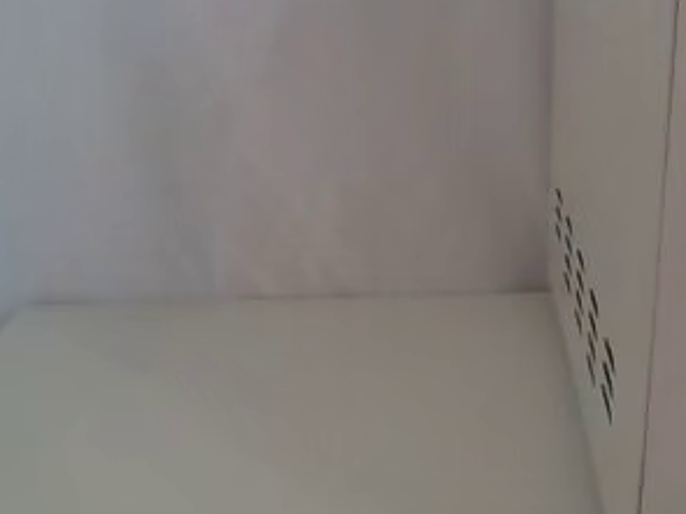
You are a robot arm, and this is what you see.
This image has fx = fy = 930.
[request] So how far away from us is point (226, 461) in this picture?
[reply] 42.5 centimeters.
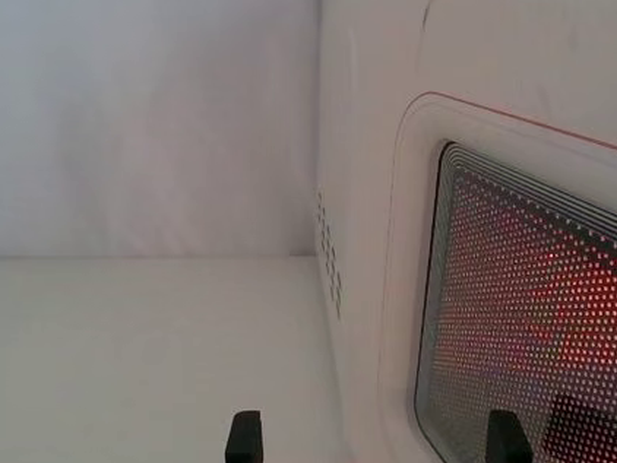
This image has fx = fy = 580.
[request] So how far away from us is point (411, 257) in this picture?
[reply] 26.2 centimeters.
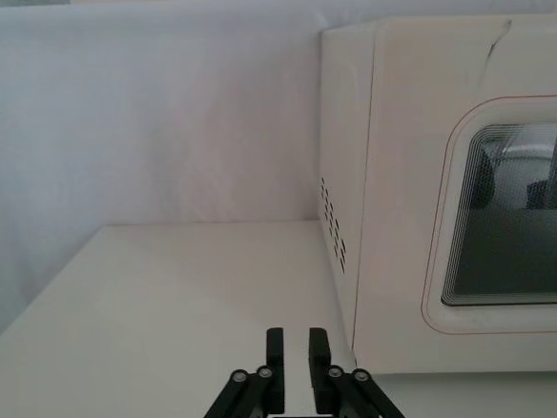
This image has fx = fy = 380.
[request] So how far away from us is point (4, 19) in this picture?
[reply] 44.9 centimeters.
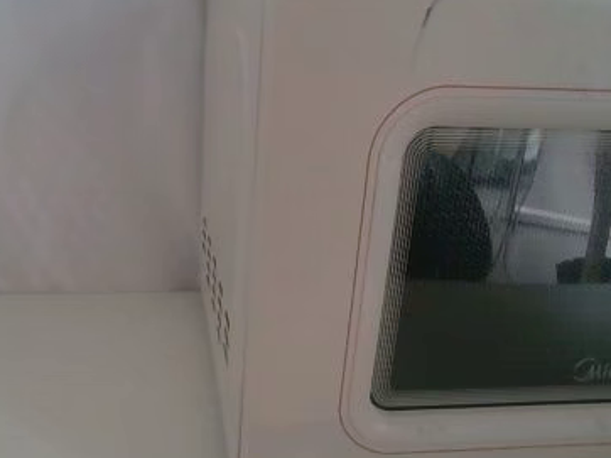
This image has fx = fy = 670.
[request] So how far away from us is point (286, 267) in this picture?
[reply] 26.3 centimeters.
